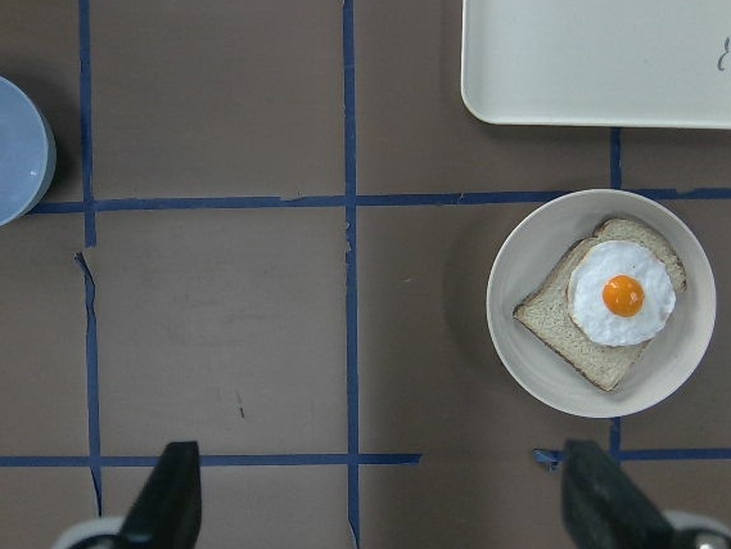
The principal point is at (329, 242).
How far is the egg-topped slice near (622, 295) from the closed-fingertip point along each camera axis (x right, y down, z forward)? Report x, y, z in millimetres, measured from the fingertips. 237, -13, 348
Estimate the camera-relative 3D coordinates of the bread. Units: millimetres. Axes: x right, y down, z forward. 240, 107, 520
